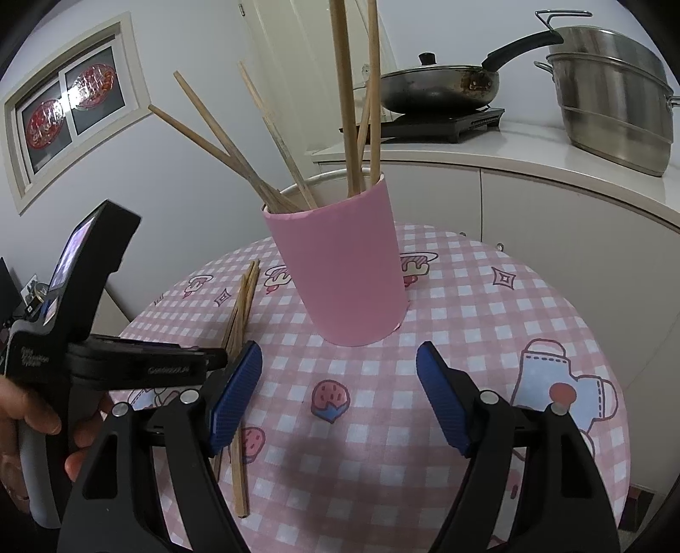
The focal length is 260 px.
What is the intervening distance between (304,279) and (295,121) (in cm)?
142.4

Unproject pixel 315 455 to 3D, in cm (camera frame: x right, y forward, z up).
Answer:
(-1.4, 12.8, -10.3)

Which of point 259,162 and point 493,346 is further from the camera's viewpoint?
point 259,162

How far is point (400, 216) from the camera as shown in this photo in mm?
469

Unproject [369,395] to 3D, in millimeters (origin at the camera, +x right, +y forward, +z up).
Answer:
(20, 154, -74)

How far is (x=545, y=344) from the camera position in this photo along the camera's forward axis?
0.134 meters

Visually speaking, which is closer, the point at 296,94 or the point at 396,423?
the point at 396,423

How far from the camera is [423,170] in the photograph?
37.6 centimetres

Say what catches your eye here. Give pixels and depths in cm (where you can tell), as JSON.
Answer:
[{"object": "loose chopsticks", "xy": [242, 306], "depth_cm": 26.0}, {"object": "wok", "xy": [437, 89], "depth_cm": 37.3}, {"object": "white counter", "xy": [531, 149], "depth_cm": 28.7}, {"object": "steel steamer pot", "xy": [612, 98]}, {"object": "pink cup", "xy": [344, 272], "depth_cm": 15.0}]

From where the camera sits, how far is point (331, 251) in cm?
14.1

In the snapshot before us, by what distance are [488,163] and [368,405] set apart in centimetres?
32.5

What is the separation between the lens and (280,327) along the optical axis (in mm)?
227

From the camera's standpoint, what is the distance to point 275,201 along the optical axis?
0.532 feet

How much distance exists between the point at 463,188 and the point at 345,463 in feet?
1.206

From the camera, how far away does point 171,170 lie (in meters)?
1.155

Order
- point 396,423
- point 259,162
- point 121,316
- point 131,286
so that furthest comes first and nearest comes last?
1. point 259,162
2. point 131,286
3. point 121,316
4. point 396,423

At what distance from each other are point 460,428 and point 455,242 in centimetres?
22.5

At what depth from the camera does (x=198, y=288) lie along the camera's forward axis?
1.089ft
